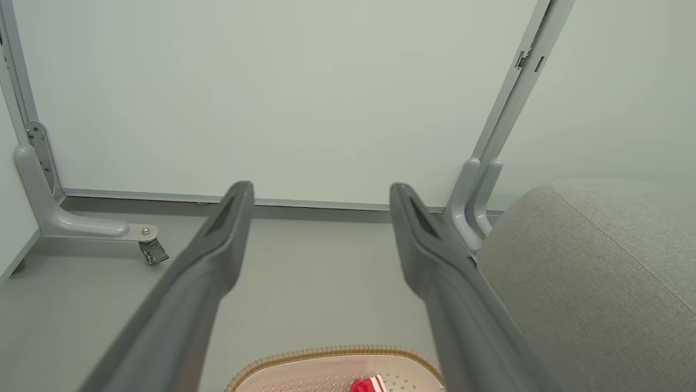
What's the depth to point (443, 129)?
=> about 80.3 cm
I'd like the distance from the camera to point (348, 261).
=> about 80.7 cm
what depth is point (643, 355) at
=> about 42.7 cm
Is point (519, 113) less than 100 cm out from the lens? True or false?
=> true
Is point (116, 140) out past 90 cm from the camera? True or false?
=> false
